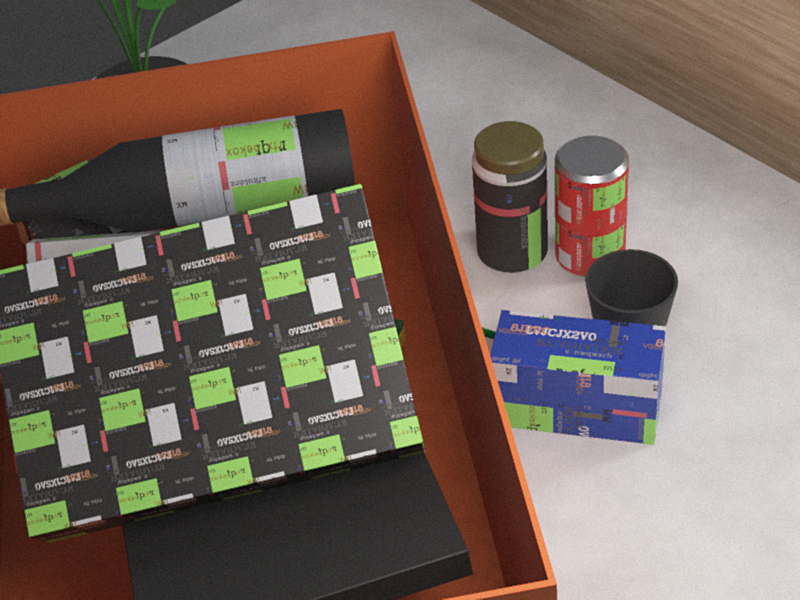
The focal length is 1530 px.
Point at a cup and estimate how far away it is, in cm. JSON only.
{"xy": [631, 287], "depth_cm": 135.1}
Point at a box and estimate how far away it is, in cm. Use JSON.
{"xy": [580, 375], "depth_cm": 123.0}
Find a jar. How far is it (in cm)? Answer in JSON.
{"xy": [510, 196], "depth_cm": 135.8}
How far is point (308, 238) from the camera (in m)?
1.093
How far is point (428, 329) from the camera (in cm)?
138.3
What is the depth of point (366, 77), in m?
1.369
